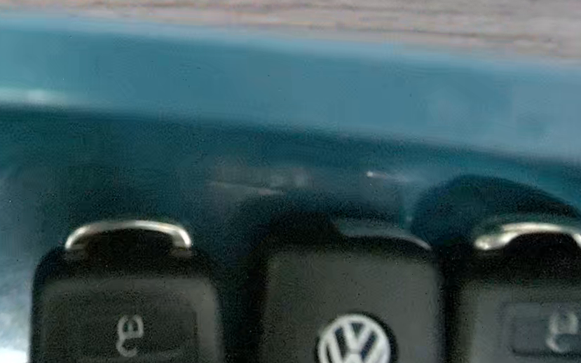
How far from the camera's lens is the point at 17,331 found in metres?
0.093

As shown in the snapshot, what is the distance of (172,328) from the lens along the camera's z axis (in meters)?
0.079

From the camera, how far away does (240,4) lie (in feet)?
0.299

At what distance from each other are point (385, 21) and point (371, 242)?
39mm

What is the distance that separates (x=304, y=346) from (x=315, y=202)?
0.027 meters

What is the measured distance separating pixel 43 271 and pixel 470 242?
0.082m

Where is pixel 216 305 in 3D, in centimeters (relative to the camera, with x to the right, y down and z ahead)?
(-1.3, 2.0, 8.3)

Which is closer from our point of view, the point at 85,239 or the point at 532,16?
the point at 85,239

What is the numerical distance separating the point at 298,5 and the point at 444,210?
0.050 metres

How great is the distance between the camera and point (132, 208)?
0.095 metres

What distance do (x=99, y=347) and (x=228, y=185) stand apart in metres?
0.039

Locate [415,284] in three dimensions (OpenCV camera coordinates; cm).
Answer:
(2.0, 1.6, 9.8)

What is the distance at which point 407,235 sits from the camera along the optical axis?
10.2 cm

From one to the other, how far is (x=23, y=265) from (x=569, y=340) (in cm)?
10.1

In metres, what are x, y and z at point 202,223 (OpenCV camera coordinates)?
(-0.019, 0.008, 0.100)

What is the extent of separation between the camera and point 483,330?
0.330ft

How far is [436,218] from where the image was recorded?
113 mm

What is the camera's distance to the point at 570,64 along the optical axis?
0.110m

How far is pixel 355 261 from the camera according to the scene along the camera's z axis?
9.4cm
